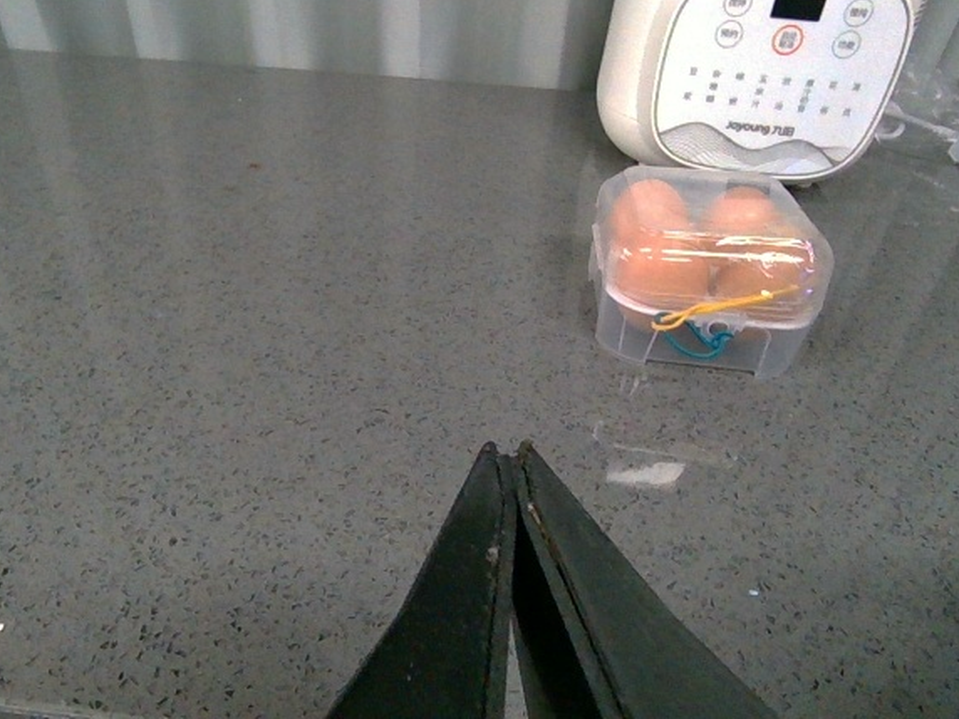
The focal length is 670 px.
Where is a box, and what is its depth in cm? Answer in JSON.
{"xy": [711, 267], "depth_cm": 30.4}
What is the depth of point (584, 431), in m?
0.287
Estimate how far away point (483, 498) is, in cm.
8.4
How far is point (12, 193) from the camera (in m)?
0.453
